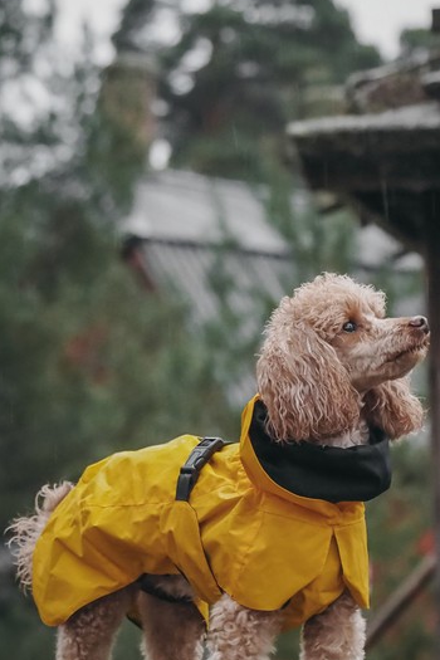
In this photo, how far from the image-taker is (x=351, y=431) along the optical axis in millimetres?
3454

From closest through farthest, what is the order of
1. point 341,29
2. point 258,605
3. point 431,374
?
point 258,605, point 431,374, point 341,29

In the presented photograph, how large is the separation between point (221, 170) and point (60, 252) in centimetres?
1452

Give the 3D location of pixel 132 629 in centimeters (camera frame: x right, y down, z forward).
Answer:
(-79, 271, 1063)

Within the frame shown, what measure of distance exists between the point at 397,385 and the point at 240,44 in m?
24.1

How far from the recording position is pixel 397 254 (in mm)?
6844

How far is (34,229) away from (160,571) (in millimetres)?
8107

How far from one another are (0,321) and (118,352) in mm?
2111

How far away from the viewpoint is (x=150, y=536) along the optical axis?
350cm

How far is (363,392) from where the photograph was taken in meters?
3.49

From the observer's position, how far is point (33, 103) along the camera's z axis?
450 inches

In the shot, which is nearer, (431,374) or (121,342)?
(431,374)

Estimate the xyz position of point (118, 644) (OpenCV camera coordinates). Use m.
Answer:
(-0.91, 2.83, 10.55)

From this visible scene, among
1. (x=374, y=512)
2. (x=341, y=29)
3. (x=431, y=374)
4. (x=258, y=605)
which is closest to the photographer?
(x=258, y=605)

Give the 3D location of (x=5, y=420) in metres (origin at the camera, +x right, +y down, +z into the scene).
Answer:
(-1.93, 0.81, 10.57)

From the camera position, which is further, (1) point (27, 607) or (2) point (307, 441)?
(1) point (27, 607)

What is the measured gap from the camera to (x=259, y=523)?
3279 millimetres

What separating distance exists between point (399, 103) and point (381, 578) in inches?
237

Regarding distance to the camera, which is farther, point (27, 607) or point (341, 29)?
point (341, 29)

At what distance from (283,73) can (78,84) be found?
1550 centimetres

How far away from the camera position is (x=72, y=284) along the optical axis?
11.5 metres

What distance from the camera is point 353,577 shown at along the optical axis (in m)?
3.34

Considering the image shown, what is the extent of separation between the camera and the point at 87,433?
1042 cm
